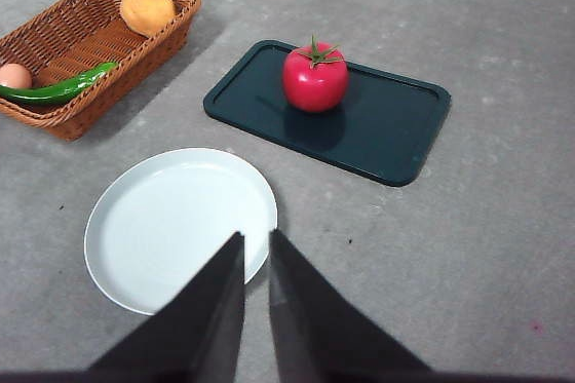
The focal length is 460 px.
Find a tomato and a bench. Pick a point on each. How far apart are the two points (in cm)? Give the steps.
Tomato: at (315, 78), depth ≈ 50.3 cm
Bench: at (493, 239), depth ≈ 42.6 cm
Offset across the image ≈ 21.9 cm
Depth offset = 50.3 - 42.6 = 7.7 cm
Straight-line distance = √(offset across the image² + depth offset²) = √(21.9² + 7.7²) = 23.2 cm
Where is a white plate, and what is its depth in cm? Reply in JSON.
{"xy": [139, 234], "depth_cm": 45.5}
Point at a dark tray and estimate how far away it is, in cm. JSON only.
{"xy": [390, 126], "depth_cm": 52.4}
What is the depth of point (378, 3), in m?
0.701
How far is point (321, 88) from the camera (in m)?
0.505
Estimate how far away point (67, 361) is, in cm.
38.3
